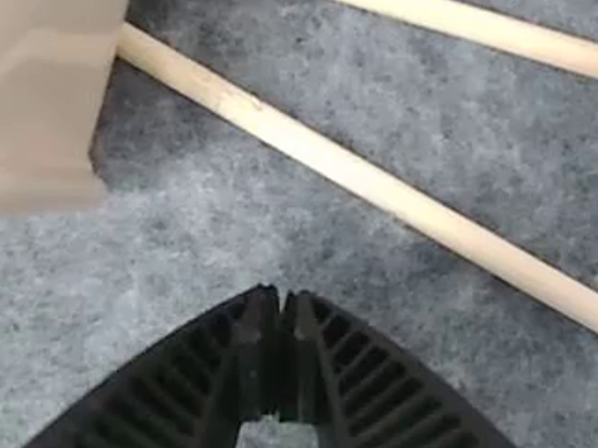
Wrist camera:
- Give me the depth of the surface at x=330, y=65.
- Approx. 0.139 m
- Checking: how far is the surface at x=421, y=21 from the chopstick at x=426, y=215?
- Approx. 0.032 m
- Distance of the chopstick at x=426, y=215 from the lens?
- Approx. 0.135 m
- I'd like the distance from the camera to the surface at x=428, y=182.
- Approx. 0.137 m
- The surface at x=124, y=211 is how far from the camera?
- Approx. 0.139 m
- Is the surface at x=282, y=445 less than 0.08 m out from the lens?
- No
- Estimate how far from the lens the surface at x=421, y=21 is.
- Approx. 0.136 m
